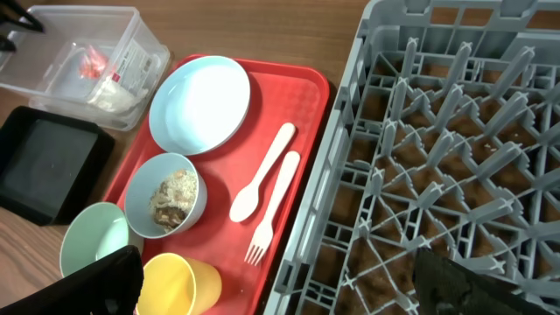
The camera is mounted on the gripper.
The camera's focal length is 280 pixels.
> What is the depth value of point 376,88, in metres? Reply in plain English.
From where the picture was taken, point 376,88 is about 0.385m away.
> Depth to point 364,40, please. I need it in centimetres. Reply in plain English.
The camera sees point 364,40 at a depth of 34.3cm.
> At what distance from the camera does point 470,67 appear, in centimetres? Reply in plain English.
In camera coordinates, point 470,67 has a depth of 36.5cm.
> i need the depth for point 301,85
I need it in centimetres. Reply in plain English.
The camera is separated from point 301,85 by 44.1cm.
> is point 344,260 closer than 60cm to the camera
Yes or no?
Yes
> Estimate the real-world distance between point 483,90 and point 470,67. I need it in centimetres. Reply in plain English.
The real-world distance between point 483,90 and point 470,67 is approximately 3.6cm.
